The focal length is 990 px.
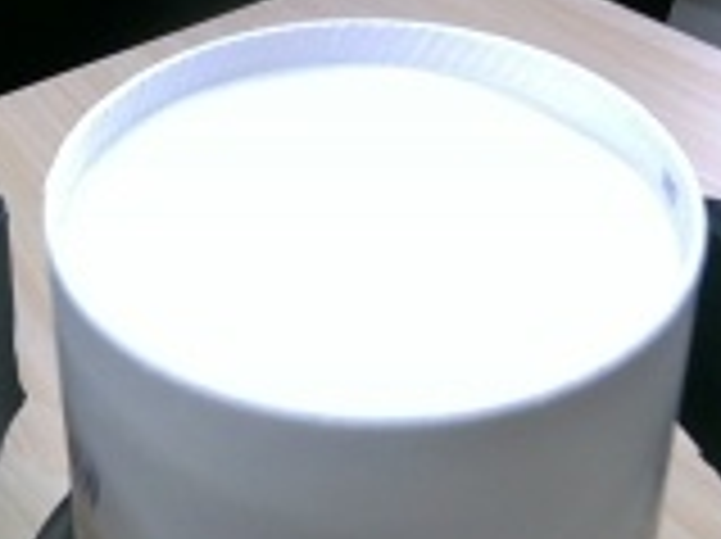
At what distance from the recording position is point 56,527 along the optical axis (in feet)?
0.455

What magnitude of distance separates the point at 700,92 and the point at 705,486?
0.707 ft

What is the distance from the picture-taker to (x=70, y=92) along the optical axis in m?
0.461

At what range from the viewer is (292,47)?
0.105 meters

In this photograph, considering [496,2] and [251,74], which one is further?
[496,2]

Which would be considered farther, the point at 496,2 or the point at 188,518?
the point at 496,2

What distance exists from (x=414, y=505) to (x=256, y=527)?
1.1 cm

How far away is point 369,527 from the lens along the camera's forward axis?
0.071m

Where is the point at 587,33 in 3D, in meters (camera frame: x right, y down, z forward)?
(0.110, -0.117, 0.493)

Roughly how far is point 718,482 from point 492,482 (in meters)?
0.248

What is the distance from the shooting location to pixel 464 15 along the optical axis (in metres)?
0.510

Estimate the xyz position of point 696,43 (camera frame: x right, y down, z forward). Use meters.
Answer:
(0.159, -0.109, 0.483)

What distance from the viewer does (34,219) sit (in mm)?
390

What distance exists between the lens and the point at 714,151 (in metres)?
0.419

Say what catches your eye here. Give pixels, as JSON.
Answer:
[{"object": "top cup", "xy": [369, 219]}]

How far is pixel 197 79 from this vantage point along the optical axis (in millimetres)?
101
